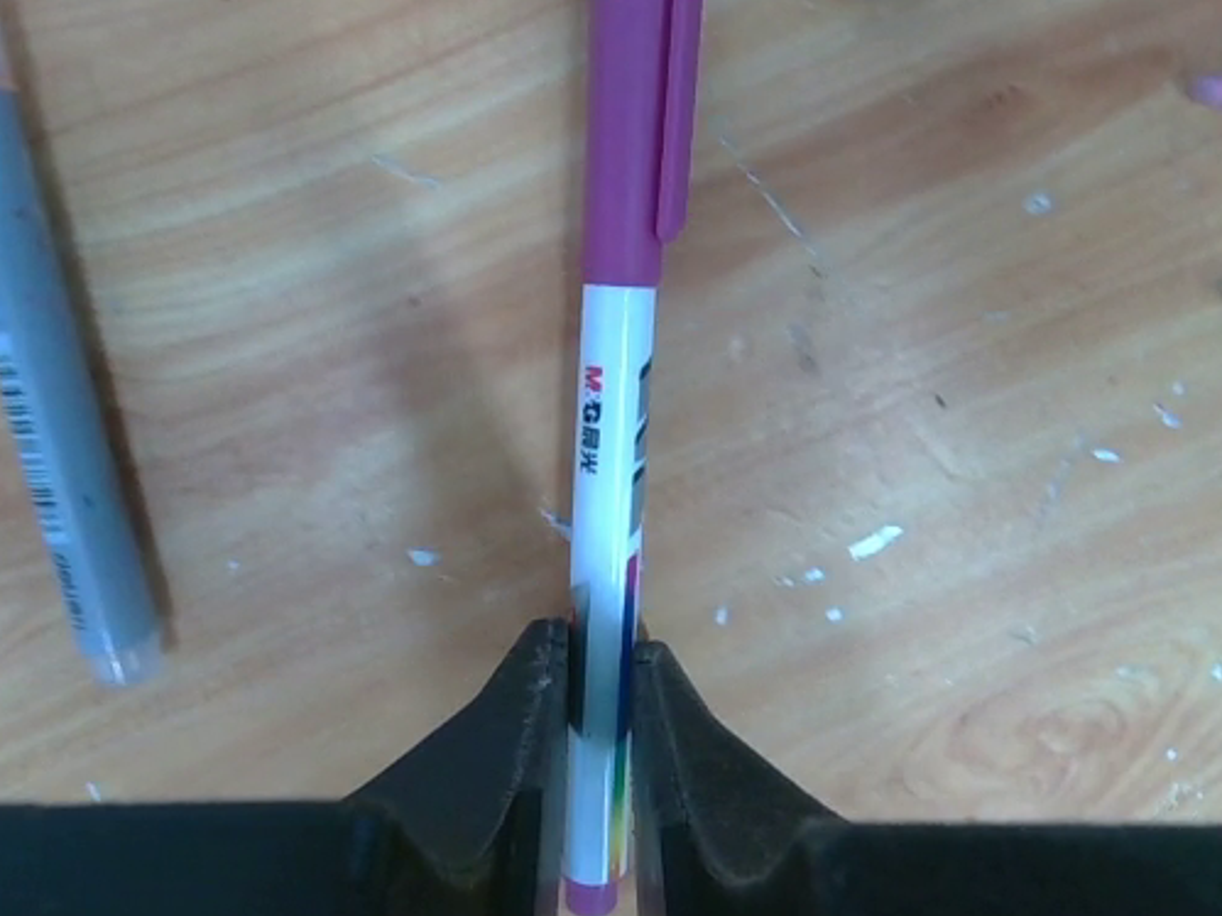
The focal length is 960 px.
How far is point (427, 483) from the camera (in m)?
0.14
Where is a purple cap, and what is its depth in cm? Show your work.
Position in the image: (647, 1)
Edge pixels: (589, 114), (694, 118)
Span in the image = √((694 - 589)² + (118 - 114)²) = 105 px
Real span ≈ 1.4 cm
Distance from the camera = focal length × real span / span in the image = 960 × 1.4 / 105 = 12.8 cm
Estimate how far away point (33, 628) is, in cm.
14.5
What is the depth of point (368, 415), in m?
0.14
